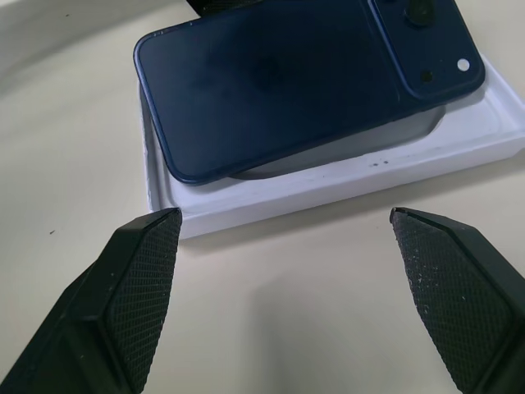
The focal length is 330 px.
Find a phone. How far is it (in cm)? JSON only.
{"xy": [257, 84], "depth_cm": 15.2}
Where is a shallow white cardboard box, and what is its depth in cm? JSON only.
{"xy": [478, 130], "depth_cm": 16.0}
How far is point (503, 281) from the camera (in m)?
0.060
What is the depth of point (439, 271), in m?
0.076
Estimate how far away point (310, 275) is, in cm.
14.0
